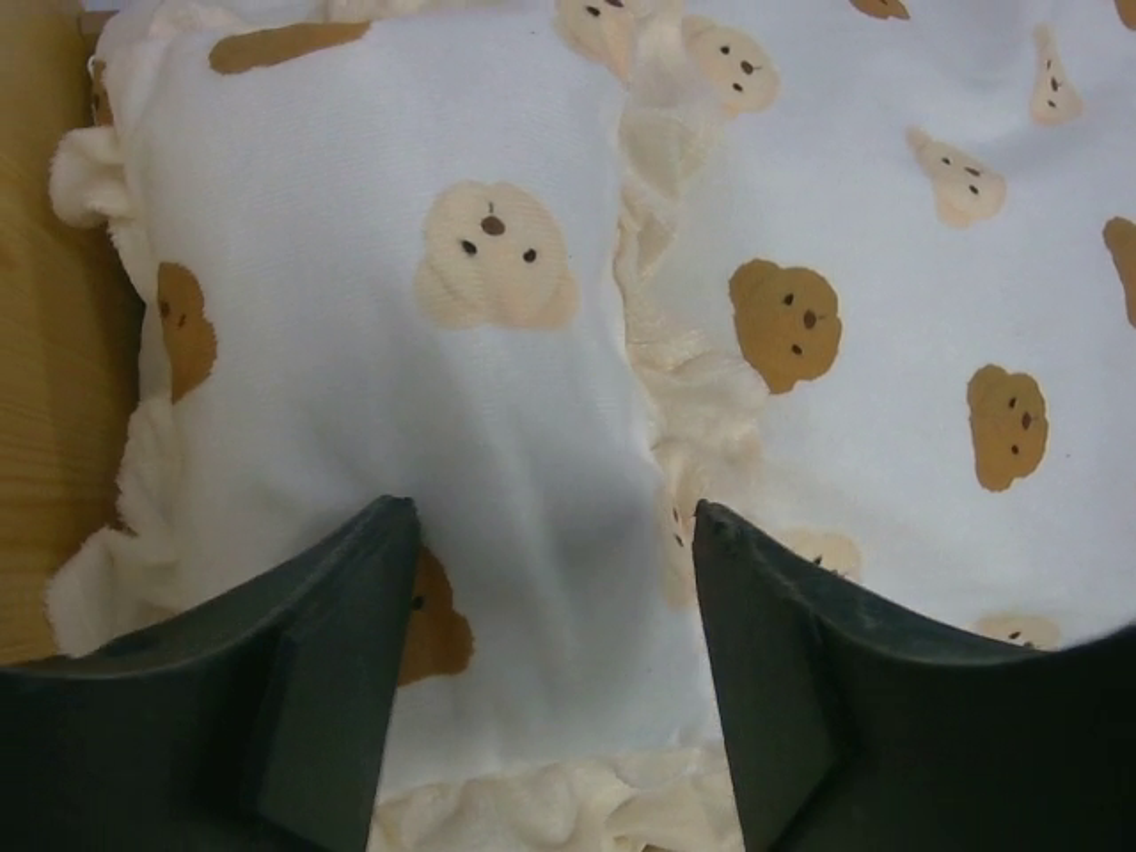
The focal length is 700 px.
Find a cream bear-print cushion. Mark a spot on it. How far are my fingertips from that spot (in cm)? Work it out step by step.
Where the fingertips would meet: pixel (554, 515), depth ≈ 14.9 cm
Cream bear-print cushion: pixel (387, 302), depth ≈ 13.4 cm
Forward = object depth - fingertip depth = 13.4 - 14.9 = -1.5 cm
Right of the fingertips ≈ -3.2 cm
Down from the fingertips ≈ -4.3 cm
Total distance = sqrt(forward^2 + right^2 + down^2) = sqrt((-1.5)^2 + (-3.2)^2 + (-4.3)^2) = 5.6 cm
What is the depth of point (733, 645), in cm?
11.5
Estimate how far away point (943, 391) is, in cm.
21.2
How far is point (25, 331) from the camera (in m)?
0.176
